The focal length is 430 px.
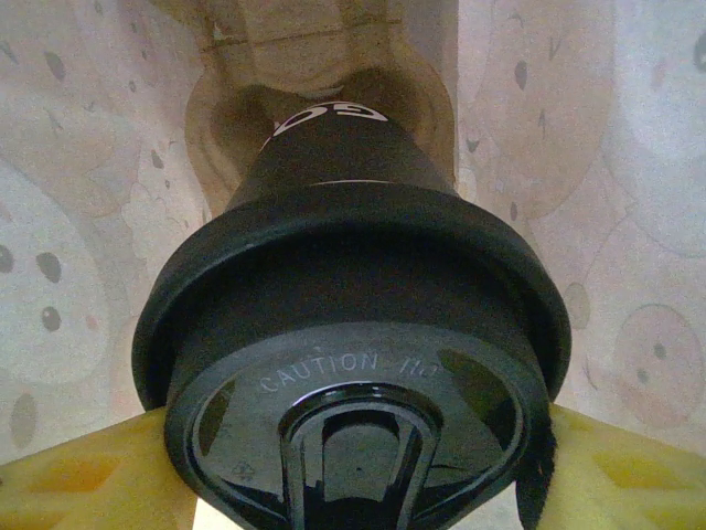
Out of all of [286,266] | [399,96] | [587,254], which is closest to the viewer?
[286,266]

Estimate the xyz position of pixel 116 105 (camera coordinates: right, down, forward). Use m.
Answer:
(-0.071, -0.050, 0.132)

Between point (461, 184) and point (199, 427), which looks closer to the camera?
point (199, 427)

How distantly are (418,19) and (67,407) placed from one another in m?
0.152

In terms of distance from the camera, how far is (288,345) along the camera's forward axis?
62mm

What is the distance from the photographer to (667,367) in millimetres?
79

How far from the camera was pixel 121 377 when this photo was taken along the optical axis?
116 mm

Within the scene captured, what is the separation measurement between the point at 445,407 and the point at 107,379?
0.284 feet

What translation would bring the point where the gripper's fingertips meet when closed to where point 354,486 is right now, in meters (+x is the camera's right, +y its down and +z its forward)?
(0.000, 0.007, -0.009)

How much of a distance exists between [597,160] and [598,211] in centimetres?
1.1

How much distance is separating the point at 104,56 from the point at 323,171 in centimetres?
8.9

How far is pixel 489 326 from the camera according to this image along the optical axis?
6.7cm

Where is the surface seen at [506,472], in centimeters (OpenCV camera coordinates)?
(3.1, 4.1, 8.5)

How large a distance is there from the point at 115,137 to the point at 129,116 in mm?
12

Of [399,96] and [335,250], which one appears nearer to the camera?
[335,250]

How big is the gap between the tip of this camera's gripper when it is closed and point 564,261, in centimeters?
6.8

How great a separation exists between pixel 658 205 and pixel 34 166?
5.06 inches

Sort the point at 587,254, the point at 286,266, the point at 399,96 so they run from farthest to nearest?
the point at 399,96 > the point at 587,254 > the point at 286,266

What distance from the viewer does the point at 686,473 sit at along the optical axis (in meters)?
0.064

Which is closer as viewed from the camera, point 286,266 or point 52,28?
point 286,266

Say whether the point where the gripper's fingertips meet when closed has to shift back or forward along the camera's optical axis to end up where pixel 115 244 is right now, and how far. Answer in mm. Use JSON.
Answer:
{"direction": "forward", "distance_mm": 32}

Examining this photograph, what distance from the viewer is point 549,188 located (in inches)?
4.44

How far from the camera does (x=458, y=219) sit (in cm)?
7.0

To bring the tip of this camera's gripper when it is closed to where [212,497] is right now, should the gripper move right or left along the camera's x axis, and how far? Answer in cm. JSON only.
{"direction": "left", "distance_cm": 2.8}

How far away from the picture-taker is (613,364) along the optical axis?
9.5cm

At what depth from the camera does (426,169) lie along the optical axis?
4.04 inches

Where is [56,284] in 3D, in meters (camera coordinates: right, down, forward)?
(-0.067, 0.004, 0.099)
